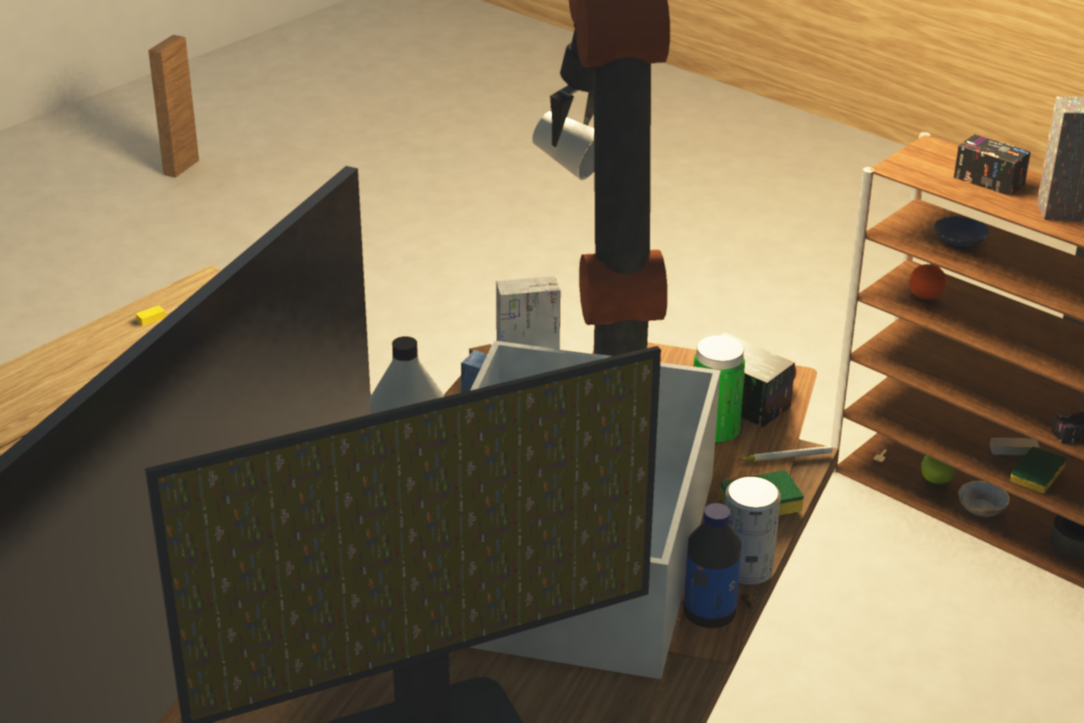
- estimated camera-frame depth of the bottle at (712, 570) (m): 2.04
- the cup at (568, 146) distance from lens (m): 2.76
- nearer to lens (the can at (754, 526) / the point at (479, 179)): can at (754, 526)
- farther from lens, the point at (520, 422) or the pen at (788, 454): pen at (788, 454)
